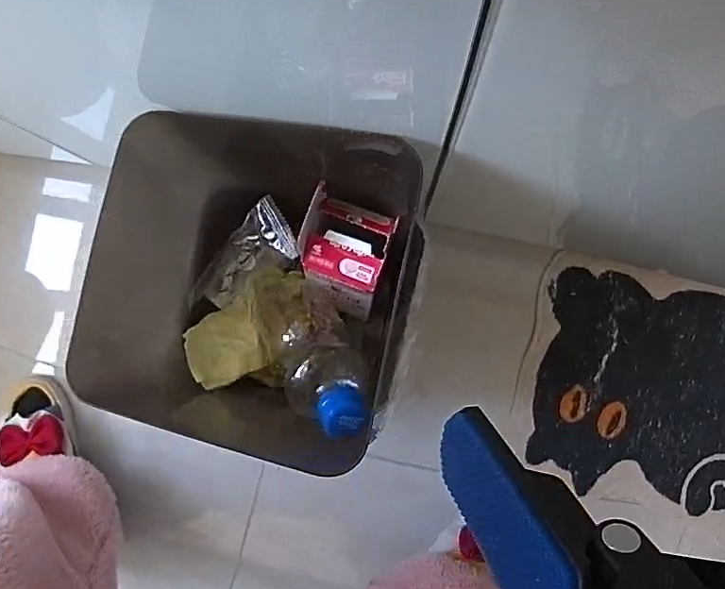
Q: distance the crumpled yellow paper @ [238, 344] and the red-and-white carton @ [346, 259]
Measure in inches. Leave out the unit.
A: 4.3
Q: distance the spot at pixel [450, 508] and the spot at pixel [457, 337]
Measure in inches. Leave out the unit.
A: 8.4
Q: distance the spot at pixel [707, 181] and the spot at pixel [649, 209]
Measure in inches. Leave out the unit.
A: 3.8
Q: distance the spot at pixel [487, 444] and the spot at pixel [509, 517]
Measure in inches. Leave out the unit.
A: 0.6
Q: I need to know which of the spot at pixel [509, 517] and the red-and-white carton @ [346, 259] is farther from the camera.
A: red-and-white carton @ [346, 259]
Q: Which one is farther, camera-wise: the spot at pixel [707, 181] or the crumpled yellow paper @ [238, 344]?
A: crumpled yellow paper @ [238, 344]
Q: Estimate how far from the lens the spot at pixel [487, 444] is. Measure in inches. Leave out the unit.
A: 4.1
